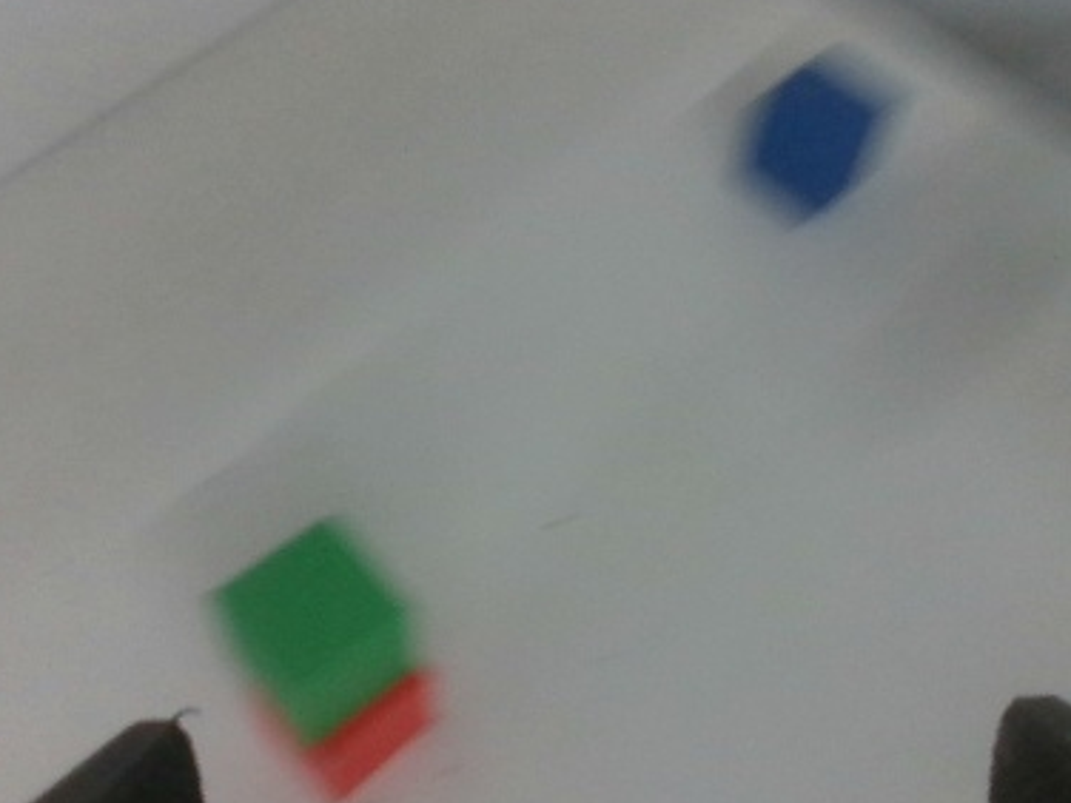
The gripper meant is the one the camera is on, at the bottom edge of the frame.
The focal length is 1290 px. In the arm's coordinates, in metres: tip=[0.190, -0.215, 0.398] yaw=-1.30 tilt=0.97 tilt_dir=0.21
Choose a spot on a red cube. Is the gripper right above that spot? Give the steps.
Red cube: at (377, 733)
Spot straight below the gripper: below the image
Gap right in the image ≈ -0.051 m
Gap up in the image ≈ 0.146 m
Image right, in the arm's axes = (cos(yaw), sin(yaw)) = (cos(-1.30), sin(-1.30)) = (0.267, -0.964)
Image up, in the arm's axes = (-sin(yaw), cos(yaw)) = (0.964, 0.267)
Move = gap right × image right + gap up × image up = -0.051 × (0.267, -0.964) + 0.146 × (0.964, 0.267) = (0.127, 0.088) m
Goal = tip + move = (0.190, -0.215) + (0.127, 0.088) = (0.317, -0.127) m
Distance to move = √(0.127² + 0.088²) = 0.155 m
Lined up (within 0.02 m)? 0.155 ≥ 0.02, so no
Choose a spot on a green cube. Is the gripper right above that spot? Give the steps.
Green cube: at (317, 625)
Spot straight below the gripper: below the image
Gap right in the image ≈ -0.067 m
Gap up in the image ≈ 0.157 m
Image right, in the arm's axes = (cos(yaw), sin(yaw)) = (cos(-1.30), sin(-1.30)) = (0.267, -0.964)
Image up, in the arm's axes = (-sin(yaw), cos(yaw)) = (0.964, 0.267)
Move = gap right × image right + gap up × image up = -0.067 × (0.267, -0.964) + 0.157 × (0.964, 0.267) = (0.133, 0.107) m
Goal = tip + move = (0.190, -0.215) + (0.133, 0.107) = (0.323, -0.108) m
Distance to move = √(0.133² + 0.107²) = 0.171 m
Lined up (within 0.02 m)? 0.171 ≥ 0.02, so no
